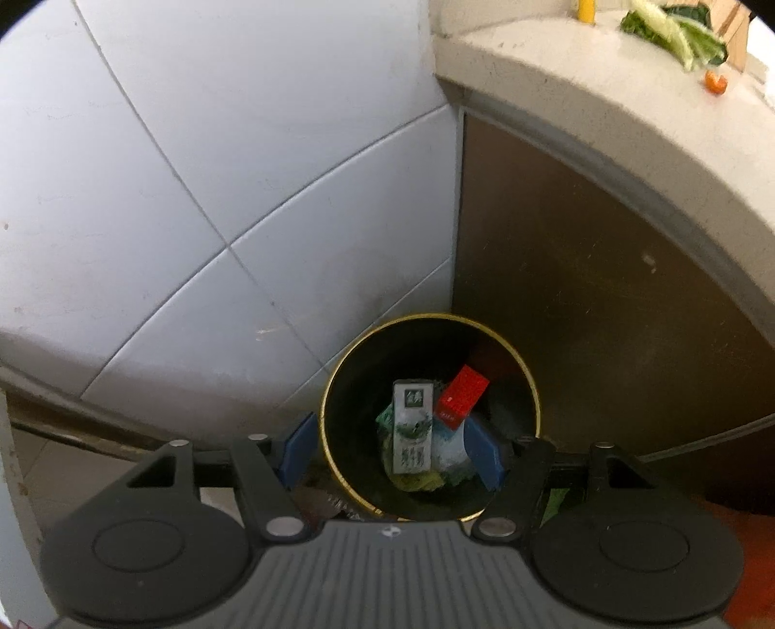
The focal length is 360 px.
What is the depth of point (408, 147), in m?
0.277
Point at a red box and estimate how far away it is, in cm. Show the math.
Location: (460, 390)
Edge pixels: (442, 421), (477, 371)
Span in the image = √((477 − 442)² + (421 − 371)²) = 61 px
Physical span ≈ 7.9 cm
Distance = focal length × physical span / span in the image = 360 × 7.9 / 61 = 46.6 cm
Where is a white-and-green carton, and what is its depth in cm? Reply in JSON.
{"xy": [412, 426], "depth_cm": 47.6}
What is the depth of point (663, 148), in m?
0.138
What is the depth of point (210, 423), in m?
0.340
